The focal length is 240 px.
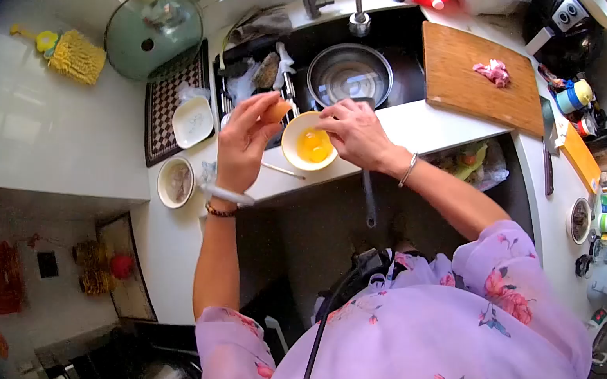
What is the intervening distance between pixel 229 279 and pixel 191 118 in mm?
536

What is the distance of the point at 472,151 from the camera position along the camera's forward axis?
0.575 m

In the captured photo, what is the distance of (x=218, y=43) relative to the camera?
68.5cm

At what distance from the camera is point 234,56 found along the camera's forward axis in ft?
2.268

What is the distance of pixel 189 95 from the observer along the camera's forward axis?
62.9 cm

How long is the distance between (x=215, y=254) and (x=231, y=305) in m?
0.086

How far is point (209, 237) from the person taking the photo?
0.322 meters

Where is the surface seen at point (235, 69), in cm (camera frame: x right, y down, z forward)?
(-22.4, -39.2, 69.6)

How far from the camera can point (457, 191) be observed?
288mm

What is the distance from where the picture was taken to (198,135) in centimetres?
66.1

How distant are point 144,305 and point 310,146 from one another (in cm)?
80.2

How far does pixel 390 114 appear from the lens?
1.745 feet

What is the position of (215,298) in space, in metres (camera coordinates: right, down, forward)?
(-0.132, 0.161, 0.314)

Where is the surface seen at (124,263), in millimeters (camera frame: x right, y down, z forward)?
(-681, 274, 691)

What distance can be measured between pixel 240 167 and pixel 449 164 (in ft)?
1.911

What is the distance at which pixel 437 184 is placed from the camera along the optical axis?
0.299 meters
